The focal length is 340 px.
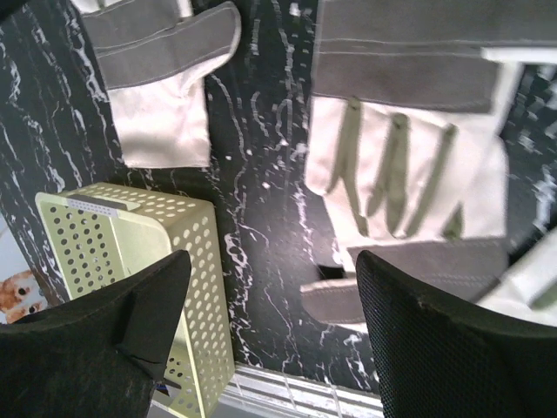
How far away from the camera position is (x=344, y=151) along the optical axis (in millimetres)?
269

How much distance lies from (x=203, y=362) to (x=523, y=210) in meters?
0.357

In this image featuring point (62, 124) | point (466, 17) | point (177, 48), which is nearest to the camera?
point (466, 17)

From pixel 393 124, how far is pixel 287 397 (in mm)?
390

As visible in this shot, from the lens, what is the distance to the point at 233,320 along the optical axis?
17.62 inches

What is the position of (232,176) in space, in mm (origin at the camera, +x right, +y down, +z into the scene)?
(-48, -38, 355)

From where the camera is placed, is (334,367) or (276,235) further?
(334,367)

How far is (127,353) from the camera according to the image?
87 millimetres

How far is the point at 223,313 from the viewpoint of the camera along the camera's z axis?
431 mm

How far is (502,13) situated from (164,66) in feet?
0.901

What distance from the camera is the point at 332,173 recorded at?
279mm

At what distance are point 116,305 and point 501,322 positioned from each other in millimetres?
89

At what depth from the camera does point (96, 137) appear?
0.431m

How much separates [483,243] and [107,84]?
1.315 ft

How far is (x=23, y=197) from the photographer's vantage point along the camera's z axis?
581mm

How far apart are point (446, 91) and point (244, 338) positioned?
1.223 feet

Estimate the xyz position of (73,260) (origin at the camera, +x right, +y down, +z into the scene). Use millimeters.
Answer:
(-271, 63, 446)

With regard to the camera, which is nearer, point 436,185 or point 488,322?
point 488,322

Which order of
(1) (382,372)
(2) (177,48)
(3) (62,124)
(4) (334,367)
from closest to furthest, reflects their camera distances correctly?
(1) (382,372) → (2) (177,48) → (4) (334,367) → (3) (62,124)

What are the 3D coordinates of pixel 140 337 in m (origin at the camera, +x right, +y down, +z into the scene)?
(-0.039, 0.035, 0.094)

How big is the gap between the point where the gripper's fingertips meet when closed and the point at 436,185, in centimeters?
14.8

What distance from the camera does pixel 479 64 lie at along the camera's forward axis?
0.203 metres

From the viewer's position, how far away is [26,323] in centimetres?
6.9

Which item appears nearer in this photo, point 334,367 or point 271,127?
point 271,127

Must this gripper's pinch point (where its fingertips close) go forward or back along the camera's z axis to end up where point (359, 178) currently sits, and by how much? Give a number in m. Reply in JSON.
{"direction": "forward", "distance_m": 0.120}

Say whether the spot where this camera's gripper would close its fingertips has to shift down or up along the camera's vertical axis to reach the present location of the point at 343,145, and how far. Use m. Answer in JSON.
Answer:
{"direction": "up", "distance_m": 0.072}

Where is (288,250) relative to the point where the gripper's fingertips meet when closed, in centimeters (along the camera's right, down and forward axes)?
(1.2, 2.0, 21.1)
